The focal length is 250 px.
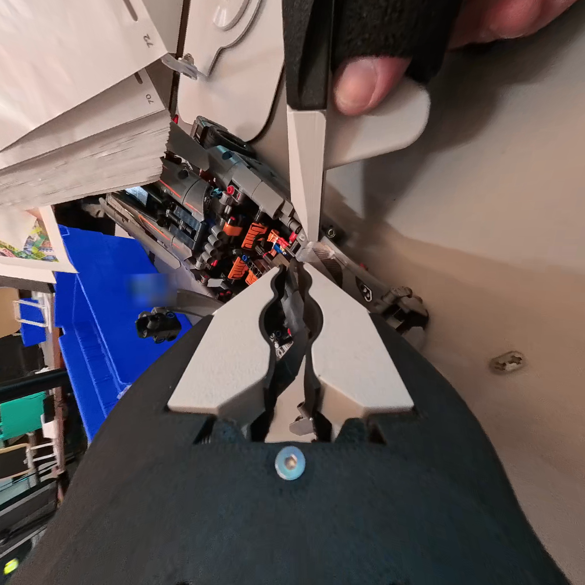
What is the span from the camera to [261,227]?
0.185m

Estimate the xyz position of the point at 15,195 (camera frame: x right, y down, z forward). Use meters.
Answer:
(-0.181, -0.063, 0.160)

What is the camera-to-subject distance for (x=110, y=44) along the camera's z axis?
0.332 feet

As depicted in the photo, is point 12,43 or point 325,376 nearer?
point 325,376

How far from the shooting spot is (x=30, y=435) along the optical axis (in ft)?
7.190

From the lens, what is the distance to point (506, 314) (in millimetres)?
131

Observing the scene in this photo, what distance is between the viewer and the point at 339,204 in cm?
18.6

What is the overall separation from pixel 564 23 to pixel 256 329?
19.0 centimetres

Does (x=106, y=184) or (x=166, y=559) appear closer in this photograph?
(x=166, y=559)

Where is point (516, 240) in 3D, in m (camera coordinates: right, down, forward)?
(0.115, -0.027, 0.126)

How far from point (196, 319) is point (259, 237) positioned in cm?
18.2

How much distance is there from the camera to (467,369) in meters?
0.145

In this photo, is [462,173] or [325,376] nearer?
[325,376]

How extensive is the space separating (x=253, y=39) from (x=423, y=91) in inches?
8.06

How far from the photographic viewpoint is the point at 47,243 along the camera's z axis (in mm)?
181

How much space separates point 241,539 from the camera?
4.0cm

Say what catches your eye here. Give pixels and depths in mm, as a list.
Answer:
- small tan connector (506,365): 130 mm
- lego model (221,221): 188 mm
- beige table (506,221): 128 mm
- blue bin (104,300): 287 mm
- open instruction booklet (79,126): 127 mm
